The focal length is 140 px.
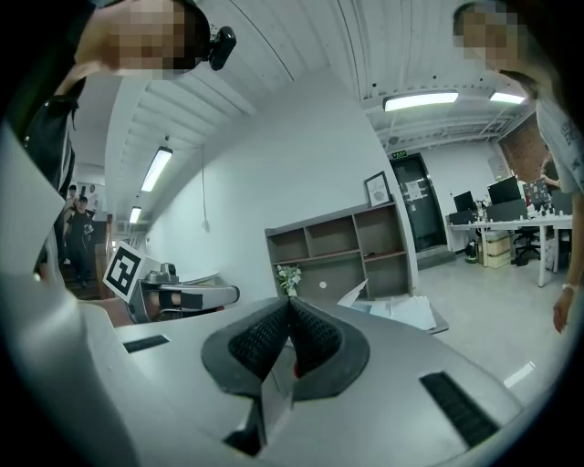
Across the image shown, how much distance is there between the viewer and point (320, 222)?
0.86m

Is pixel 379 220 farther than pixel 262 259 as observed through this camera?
No

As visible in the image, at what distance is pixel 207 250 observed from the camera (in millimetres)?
1595

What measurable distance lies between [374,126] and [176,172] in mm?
3770

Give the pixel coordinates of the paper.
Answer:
[411, 313]

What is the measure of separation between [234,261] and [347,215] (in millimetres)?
1160

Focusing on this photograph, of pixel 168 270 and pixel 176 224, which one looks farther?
pixel 176 224

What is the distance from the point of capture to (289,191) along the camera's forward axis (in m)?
1.08

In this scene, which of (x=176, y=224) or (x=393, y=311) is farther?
(x=176, y=224)

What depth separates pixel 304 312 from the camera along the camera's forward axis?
83 mm

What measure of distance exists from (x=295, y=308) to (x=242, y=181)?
144.7 cm

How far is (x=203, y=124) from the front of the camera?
4.598ft

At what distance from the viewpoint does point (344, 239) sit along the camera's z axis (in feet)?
2.97

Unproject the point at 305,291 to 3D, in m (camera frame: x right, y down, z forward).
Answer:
(0.103, 0.476, 1.022)

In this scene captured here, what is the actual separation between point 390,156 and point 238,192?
10.328ft

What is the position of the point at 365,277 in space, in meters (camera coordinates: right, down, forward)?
(0.427, 0.274, 0.723)

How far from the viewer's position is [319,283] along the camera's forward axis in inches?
38.29

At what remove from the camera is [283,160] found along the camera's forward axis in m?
1.11
